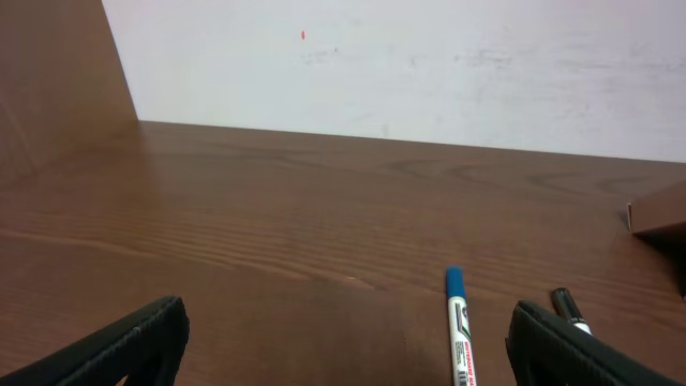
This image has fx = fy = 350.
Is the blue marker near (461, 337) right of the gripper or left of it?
right
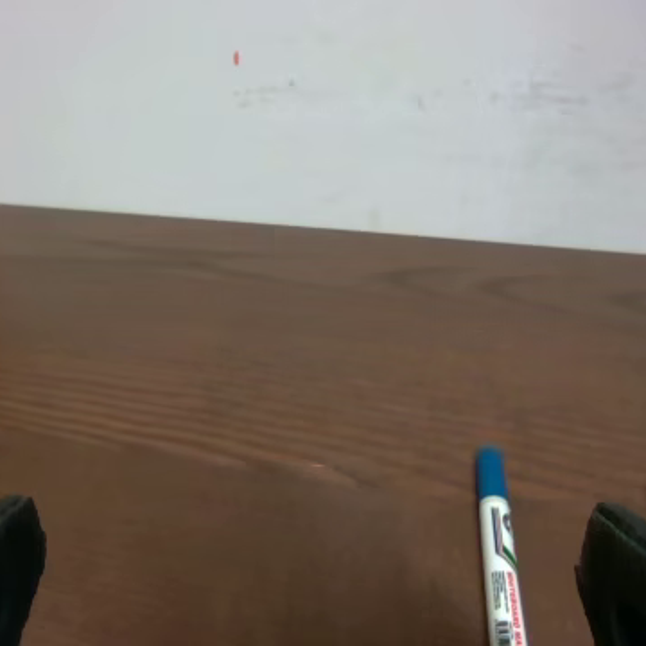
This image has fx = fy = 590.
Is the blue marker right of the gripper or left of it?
right
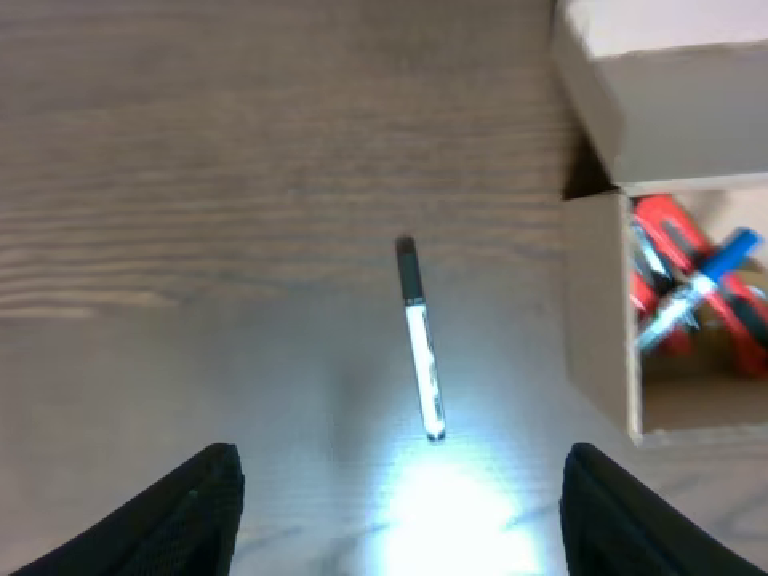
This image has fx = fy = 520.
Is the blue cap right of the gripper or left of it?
right
